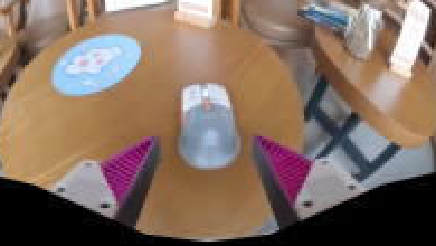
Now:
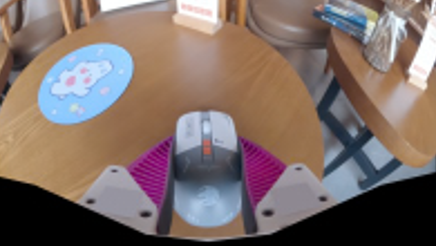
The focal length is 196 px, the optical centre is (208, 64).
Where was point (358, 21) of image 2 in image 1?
[341, 18]
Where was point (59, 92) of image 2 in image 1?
[73, 72]
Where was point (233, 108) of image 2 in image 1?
[225, 81]
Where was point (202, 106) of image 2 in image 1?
[200, 79]
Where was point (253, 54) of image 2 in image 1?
[243, 43]
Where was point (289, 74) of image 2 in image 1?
[273, 58]
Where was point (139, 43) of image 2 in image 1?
[145, 34]
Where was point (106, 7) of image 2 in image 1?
[110, 8]
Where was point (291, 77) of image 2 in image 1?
[275, 60]
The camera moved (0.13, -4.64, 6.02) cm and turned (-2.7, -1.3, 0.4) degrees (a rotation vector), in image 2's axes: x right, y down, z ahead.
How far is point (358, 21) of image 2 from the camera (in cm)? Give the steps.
Match in image 1: (341, 18)
Lens distortion: too large to triangulate
Depth ≈ 40.8 cm
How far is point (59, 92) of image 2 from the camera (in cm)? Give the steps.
Match in image 1: (73, 72)
Lens distortion: too large to triangulate
Depth ≈ 26.3 cm
